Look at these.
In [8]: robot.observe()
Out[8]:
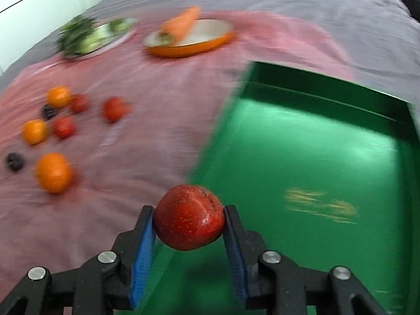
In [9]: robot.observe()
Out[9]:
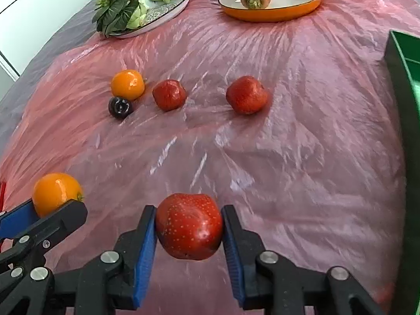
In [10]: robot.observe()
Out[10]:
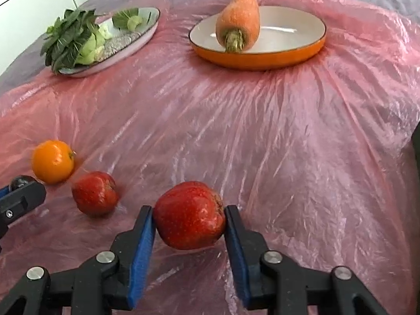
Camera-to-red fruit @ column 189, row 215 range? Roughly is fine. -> The distance between the camera and the red fruit @ column 189, row 215 comes out to 101mm.
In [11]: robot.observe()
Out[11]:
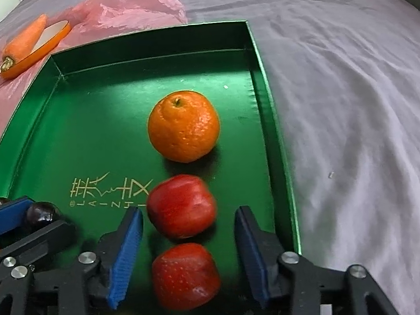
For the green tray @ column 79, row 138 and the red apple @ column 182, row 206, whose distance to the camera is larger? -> For the green tray @ column 79, row 138 versus the red apple @ column 182, row 206, the deeper object is the green tray.
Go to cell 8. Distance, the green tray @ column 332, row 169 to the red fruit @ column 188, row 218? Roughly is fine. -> Measured point to point, the green tray @ column 332, row 169 and the red fruit @ column 188, row 218 are 163mm apart.
